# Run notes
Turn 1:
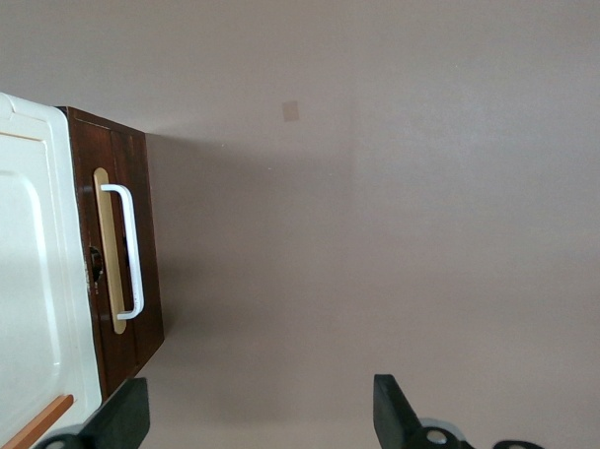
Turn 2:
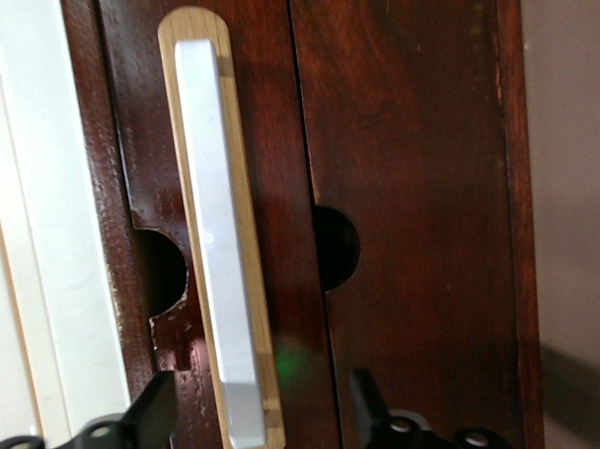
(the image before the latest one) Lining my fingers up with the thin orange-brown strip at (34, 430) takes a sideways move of 20.5 centimeters left.
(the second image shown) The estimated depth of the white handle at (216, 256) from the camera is 13.9 centimeters.
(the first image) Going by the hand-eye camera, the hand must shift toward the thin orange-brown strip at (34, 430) down.
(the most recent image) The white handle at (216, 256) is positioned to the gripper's left.
